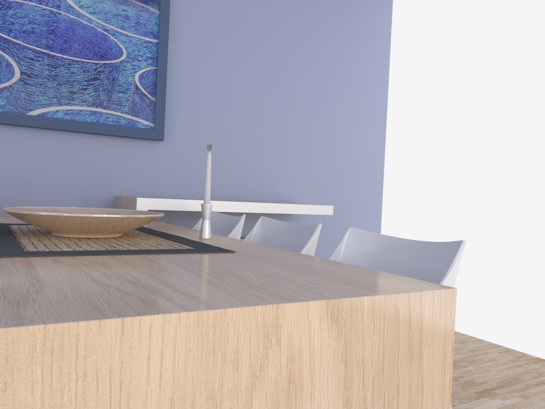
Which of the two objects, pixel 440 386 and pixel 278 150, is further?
pixel 278 150

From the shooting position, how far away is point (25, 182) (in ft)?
8.53

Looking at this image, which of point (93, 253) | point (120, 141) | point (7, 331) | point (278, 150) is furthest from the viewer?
point (278, 150)

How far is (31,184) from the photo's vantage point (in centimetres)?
261

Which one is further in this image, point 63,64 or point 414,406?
point 63,64

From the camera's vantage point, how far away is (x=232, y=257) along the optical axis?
1.20 m

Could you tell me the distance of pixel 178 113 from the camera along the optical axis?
9.95ft

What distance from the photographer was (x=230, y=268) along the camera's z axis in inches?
40.1

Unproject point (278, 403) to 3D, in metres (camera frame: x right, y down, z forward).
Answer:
(0.01, 0.30, 0.71)

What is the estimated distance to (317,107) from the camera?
359 cm

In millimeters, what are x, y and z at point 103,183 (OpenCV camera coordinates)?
(-1006, -125, 2811)

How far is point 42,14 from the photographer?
255cm

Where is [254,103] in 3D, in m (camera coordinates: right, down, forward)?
(-0.13, -0.71, 3.32)

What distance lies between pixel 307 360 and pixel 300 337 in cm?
4

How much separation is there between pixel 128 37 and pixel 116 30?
2.9 inches

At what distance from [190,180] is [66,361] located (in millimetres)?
2576

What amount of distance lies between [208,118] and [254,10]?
84 centimetres

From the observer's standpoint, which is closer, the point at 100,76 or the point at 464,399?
the point at 464,399

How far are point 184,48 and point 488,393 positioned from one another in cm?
260

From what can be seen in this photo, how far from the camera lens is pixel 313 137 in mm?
3587

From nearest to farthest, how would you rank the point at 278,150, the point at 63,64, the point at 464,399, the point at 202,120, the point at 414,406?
the point at 414,406
the point at 464,399
the point at 63,64
the point at 202,120
the point at 278,150

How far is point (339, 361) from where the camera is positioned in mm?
767

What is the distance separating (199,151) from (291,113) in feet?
2.58
